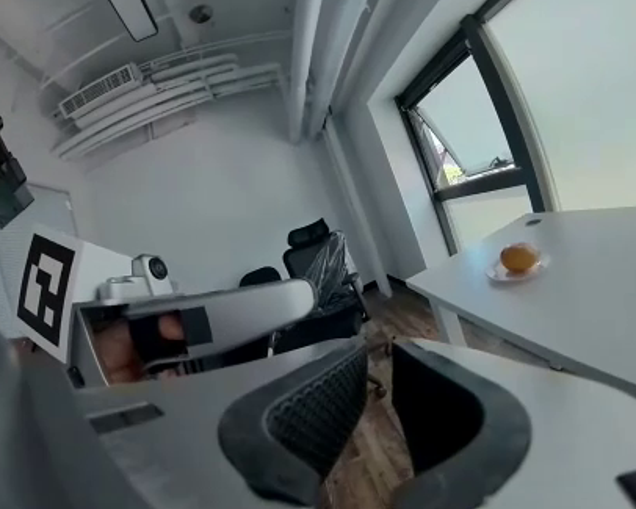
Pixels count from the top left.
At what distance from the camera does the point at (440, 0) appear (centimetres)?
around 56.9 centimetres
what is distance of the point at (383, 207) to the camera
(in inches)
around 85.9 inches
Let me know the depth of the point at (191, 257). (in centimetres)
around 259.4 centimetres
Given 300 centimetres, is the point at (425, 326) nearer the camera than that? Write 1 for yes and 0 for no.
1
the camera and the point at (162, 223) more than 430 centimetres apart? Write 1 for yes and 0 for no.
0
